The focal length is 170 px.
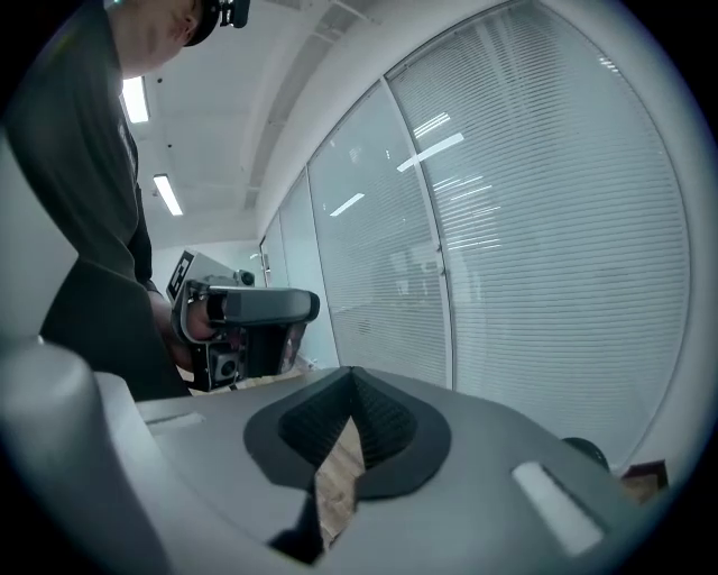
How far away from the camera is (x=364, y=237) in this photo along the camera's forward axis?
46.08 inches

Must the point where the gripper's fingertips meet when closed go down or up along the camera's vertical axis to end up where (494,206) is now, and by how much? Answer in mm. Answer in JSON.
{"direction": "up", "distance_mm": 381}

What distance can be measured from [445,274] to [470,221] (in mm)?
271

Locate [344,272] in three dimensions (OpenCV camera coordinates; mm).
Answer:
(-117, -103, 1404)

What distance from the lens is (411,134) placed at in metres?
0.733

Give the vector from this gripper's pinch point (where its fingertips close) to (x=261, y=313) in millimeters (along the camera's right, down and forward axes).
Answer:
(-70, -30, 16)

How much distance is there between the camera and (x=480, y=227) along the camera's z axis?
2.034ft

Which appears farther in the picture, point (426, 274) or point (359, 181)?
point (359, 181)

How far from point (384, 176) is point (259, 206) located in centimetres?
264.4

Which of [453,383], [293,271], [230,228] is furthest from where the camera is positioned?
[230,228]

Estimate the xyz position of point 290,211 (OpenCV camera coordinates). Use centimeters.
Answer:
(-94.8, -100.5, 213.5)

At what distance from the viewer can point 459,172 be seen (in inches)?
24.80

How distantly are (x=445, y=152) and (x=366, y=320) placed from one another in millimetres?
1182

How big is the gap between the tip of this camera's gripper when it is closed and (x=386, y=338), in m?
1.115

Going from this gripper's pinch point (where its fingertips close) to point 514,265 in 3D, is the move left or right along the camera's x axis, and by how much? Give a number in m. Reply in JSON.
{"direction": "right", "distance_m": 0.635}

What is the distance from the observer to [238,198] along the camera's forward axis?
2.316 m

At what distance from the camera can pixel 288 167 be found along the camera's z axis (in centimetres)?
174.5

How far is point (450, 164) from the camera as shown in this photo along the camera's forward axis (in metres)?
0.648

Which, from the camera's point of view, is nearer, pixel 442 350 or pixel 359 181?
pixel 442 350

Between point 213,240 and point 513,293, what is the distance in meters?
4.358

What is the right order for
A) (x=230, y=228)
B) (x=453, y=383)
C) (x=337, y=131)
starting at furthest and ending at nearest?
(x=230, y=228) → (x=337, y=131) → (x=453, y=383)

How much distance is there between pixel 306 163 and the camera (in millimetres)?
1600

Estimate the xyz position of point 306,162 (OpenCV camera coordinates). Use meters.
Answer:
(-0.571, -1.341, 1.580)

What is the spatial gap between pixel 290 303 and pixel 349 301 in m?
1.300

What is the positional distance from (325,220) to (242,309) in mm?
1534

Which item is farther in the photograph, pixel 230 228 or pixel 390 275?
pixel 230 228

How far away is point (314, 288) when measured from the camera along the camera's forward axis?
187.5 cm
